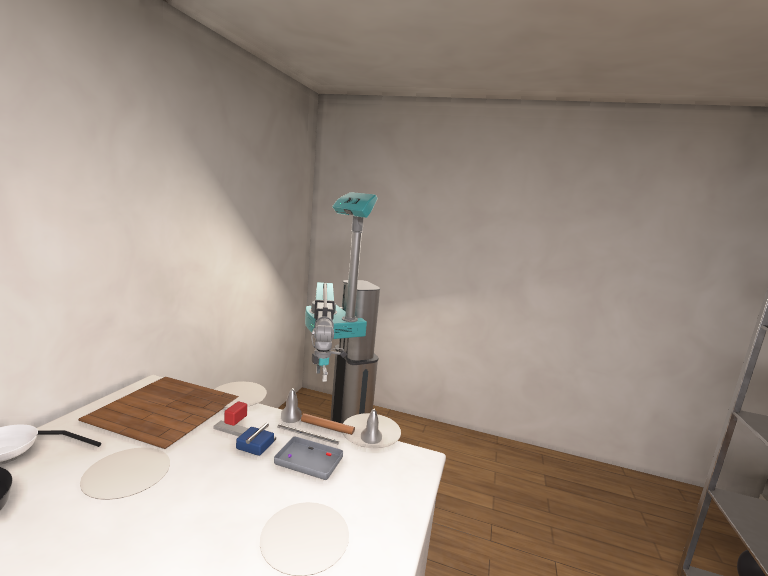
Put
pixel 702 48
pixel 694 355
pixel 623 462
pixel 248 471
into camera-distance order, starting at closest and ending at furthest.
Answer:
1. pixel 248 471
2. pixel 702 48
3. pixel 694 355
4. pixel 623 462

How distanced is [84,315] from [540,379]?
3.00 metres

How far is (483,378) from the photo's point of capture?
334.5cm

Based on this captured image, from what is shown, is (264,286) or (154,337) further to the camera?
(264,286)

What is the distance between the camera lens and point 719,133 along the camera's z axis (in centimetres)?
257.9

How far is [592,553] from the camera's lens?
2.31 meters

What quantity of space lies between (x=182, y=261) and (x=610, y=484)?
3.26m

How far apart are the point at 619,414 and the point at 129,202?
3497mm

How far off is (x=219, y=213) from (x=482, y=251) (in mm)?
1922

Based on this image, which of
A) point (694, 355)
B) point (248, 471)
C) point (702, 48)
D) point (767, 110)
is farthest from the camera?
point (694, 355)

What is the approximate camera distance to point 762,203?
2.58 metres

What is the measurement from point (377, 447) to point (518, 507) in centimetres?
154.4

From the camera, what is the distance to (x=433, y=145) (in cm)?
311.7

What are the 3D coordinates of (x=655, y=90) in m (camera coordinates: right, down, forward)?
(1.620, -1.179, 2.393)

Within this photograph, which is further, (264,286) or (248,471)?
(264,286)

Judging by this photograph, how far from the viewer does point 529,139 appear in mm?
2911

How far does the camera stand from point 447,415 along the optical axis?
11.492 feet

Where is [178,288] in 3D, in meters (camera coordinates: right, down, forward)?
(-1.123, 0.003, 2.191)

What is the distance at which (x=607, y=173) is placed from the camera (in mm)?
2805

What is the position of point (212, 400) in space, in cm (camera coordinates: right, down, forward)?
(-79.0, 51.8, 184.6)

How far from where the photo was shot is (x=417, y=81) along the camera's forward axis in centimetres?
269.2

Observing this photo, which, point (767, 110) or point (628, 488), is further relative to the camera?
point (628, 488)

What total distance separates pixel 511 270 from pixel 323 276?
1.61 metres
